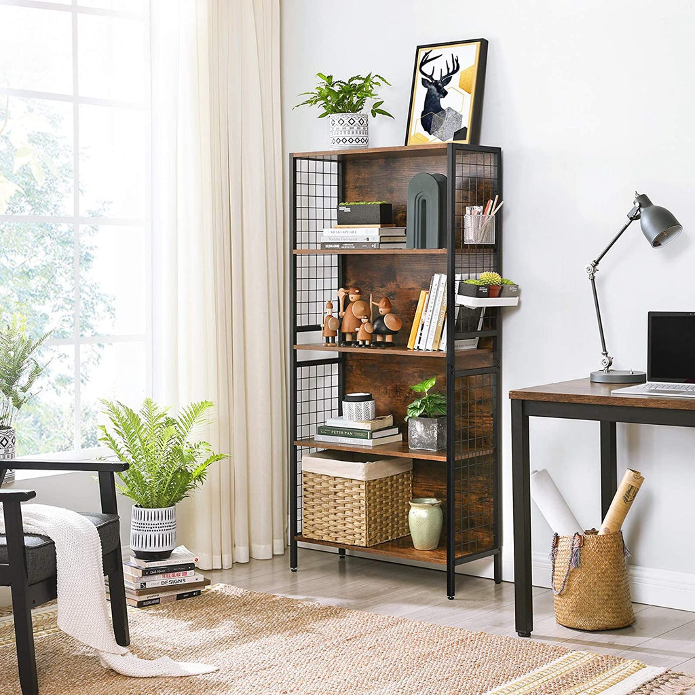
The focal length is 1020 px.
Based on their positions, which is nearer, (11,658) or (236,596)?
(11,658)

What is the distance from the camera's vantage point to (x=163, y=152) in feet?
13.9

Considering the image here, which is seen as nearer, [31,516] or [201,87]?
[31,516]

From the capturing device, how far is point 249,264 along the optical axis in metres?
4.34

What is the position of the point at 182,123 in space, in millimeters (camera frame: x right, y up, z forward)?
(-675, 920, 4203)

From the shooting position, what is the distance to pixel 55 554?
288 cm

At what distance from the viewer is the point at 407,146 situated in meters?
3.89

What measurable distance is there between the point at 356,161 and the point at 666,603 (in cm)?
217

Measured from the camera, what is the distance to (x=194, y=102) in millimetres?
4203

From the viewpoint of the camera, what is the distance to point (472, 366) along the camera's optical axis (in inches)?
154

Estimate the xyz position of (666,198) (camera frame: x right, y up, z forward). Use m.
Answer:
(1.12, 0.52, 3.60)

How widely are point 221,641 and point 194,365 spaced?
4.25 ft

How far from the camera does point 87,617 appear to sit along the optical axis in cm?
292

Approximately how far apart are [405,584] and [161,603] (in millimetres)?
954

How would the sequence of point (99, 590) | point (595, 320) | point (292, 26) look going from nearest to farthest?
point (99, 590), point (595, 320), point (292, 26)

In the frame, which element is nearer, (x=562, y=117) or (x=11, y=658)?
(x=11, y=658)

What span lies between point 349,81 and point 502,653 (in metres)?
2.25

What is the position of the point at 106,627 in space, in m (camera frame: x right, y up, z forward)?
(-0.70, -0.81, 2.96)

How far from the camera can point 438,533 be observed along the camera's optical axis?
401cm

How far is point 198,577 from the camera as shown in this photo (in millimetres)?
3799

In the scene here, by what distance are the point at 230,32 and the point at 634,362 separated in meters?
2.15

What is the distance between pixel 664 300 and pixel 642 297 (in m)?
0.08

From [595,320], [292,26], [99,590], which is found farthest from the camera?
[292,26]
